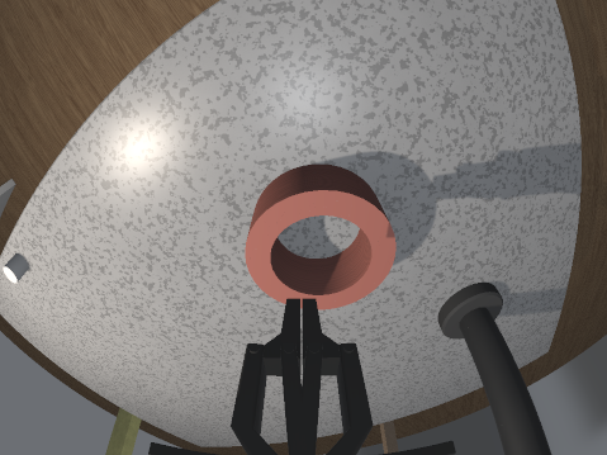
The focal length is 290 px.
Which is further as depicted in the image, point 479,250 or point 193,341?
point 193,341

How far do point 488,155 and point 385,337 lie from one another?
0.832 ft

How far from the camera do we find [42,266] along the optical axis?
283mm

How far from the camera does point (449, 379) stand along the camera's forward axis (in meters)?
0.444

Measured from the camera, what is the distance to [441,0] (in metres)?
0.150

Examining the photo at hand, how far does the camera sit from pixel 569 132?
198 millimetres

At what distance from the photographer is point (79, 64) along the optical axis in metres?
0.841

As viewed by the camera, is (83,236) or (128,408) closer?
(83,236)

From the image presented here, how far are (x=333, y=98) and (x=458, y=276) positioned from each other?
0.776 ft

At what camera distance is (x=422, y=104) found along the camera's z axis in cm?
19.6

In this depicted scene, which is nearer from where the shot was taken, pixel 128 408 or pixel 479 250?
pixel 479 250

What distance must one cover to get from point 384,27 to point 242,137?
134 millimetres

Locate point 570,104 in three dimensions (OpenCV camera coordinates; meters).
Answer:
(0.265, -0.122, 0.182)

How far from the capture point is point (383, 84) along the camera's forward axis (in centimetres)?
18.9

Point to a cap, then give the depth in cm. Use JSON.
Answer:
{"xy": [15, 268], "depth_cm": 25.7}

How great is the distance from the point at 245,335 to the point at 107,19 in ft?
4.177

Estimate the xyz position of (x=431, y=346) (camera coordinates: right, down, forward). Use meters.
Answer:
(0.187, 0.173, 0.371)

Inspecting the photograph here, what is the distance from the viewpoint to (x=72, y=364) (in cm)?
43.7
